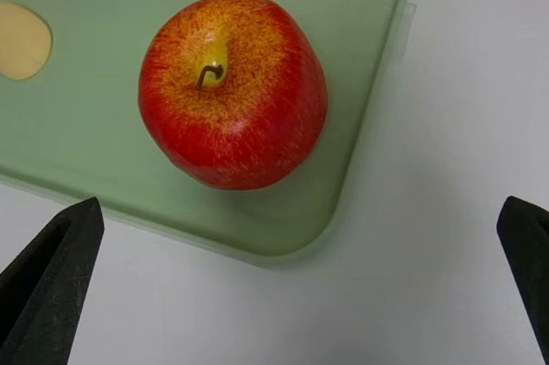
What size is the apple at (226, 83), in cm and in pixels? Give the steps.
Actual span: about 7.9 cm
Edges: (175, 15), (292, 171)
Apparent span = sqrt((292 - 175)^2 + (171 - 15)^2) = 195 px
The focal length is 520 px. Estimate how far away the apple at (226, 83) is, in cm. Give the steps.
Distance from the camera = focal length * actual span / apparent span = 520 * 7.9 / 195 = 21.1 cm
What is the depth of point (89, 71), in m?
0.303
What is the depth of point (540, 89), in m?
0.225
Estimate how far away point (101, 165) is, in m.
0.293
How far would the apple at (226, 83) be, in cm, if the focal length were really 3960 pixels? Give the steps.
Distance from the camera = focal length * actual span / apparent span = 3960 * 7.9 / 195 = 160.4 cm
